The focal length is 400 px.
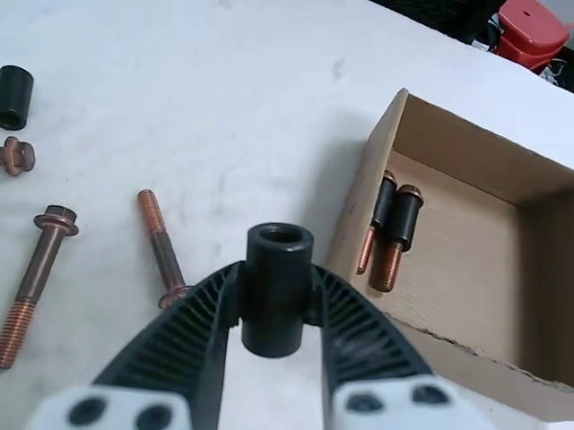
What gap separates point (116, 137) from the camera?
25.8 cm

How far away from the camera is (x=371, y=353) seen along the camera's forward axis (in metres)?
0.09

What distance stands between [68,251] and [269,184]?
12.3 cm

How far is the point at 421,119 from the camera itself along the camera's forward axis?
0.907ft

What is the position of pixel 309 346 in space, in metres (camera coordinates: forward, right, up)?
(0.219, 0.008, -0.071)

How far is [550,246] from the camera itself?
29.3cm

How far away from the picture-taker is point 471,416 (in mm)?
72

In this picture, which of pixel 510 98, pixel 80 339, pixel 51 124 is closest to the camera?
pixel 80 339

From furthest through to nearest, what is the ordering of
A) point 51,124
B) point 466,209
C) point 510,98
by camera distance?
point 510,98, point 466,209, point 51,124

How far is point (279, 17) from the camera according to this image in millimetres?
378

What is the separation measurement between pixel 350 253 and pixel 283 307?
0.304ft

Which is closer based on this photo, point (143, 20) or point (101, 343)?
point (101, 343)

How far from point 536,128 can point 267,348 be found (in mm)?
382

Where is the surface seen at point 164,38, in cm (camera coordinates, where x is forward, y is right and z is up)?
(32.0, -10.3, 13.9)

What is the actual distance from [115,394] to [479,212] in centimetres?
28.6

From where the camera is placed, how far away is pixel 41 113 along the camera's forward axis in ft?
0.83

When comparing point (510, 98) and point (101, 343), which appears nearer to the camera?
point (101, 343)

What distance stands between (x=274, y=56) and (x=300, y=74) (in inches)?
1.10

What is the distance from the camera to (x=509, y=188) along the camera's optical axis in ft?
0.98

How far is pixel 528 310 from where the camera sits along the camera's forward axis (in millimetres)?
269

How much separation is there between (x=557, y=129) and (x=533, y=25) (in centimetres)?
89.5

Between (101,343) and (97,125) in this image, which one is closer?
(101,343)

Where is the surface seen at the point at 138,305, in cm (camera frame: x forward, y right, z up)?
(20.6, -8.0, -4.6)
